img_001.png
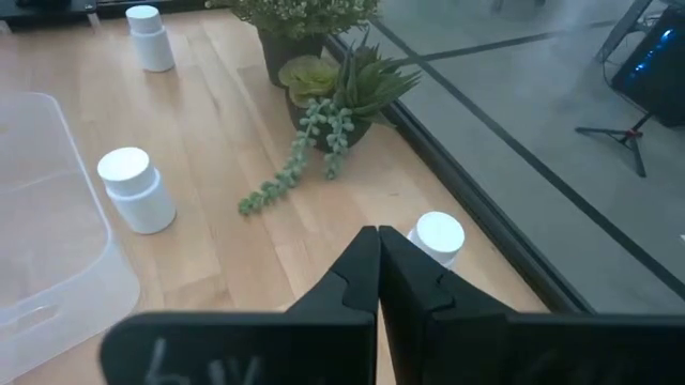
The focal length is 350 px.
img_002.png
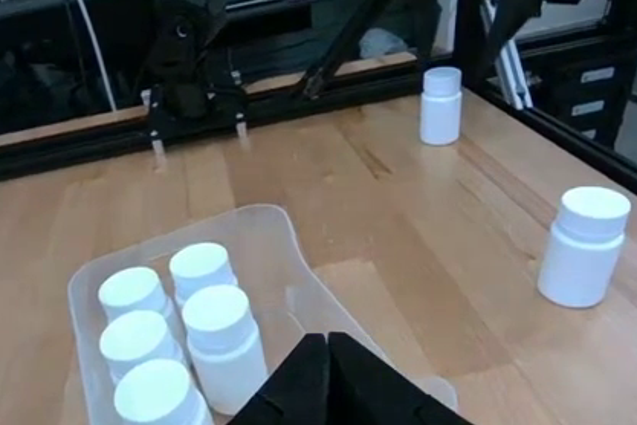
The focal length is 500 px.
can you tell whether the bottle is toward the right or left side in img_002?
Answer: Right.
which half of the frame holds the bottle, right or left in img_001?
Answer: Left.
